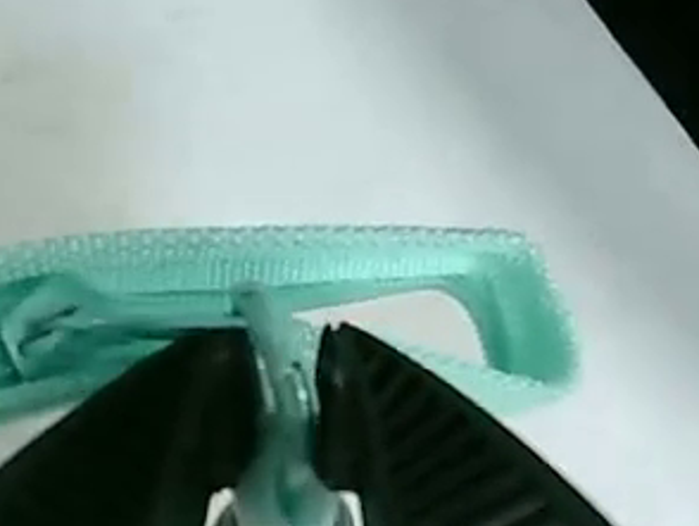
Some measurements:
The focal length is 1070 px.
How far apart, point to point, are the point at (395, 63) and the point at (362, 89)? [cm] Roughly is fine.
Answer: 2
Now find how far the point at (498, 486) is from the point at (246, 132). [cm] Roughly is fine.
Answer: 34
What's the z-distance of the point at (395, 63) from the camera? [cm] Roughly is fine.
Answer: 48
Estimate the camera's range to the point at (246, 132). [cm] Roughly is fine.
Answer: 43
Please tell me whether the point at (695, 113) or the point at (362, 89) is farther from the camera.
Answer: point at (695, 113)
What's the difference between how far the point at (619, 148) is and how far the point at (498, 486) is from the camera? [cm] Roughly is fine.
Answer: 41
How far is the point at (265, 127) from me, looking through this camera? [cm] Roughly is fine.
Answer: 44
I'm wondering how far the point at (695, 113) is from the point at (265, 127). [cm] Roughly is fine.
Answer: 27
